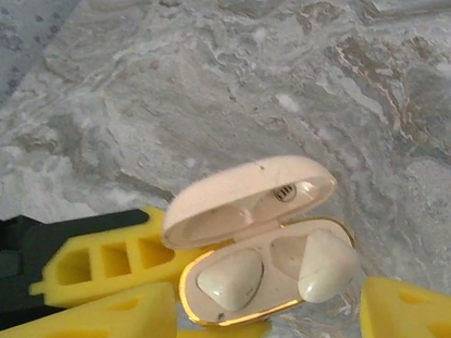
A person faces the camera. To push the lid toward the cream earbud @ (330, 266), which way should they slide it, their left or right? left
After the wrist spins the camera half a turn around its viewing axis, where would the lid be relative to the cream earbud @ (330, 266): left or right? right
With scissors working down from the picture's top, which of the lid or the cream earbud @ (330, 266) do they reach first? the lid
